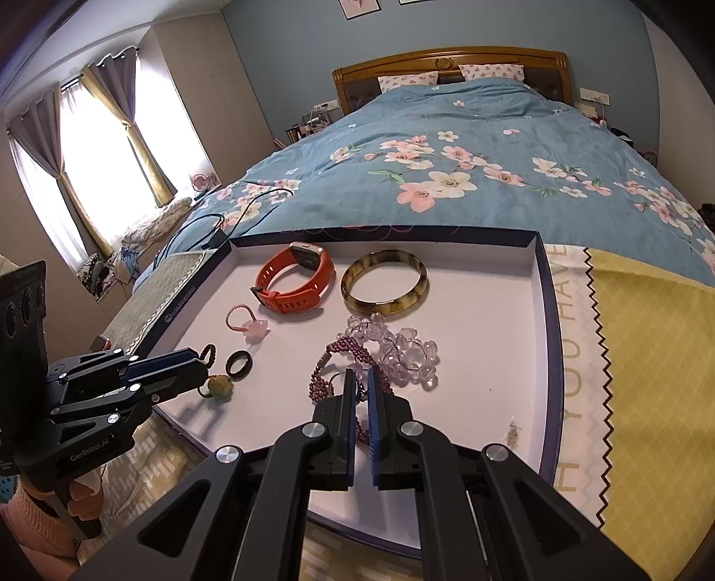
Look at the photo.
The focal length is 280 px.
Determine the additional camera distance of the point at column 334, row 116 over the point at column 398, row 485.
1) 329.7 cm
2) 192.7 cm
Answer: 2
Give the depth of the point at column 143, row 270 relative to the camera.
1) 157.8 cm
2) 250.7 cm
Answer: 1
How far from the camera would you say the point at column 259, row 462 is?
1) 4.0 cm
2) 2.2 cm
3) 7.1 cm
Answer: 3
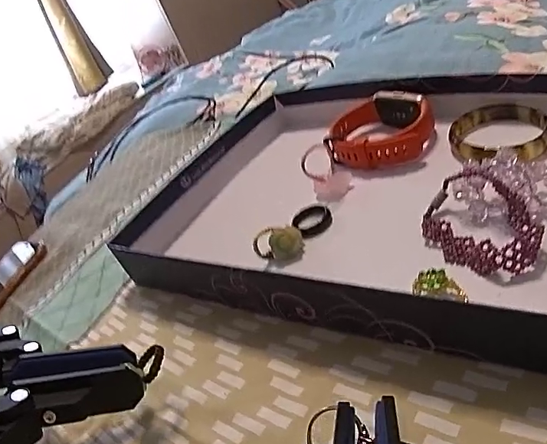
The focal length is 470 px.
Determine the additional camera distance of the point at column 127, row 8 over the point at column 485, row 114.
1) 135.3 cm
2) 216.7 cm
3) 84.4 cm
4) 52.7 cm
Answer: 2
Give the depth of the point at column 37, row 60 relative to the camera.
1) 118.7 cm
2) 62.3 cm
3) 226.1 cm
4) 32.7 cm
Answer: 3
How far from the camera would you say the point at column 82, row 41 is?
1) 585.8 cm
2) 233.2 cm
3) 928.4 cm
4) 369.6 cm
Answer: 2
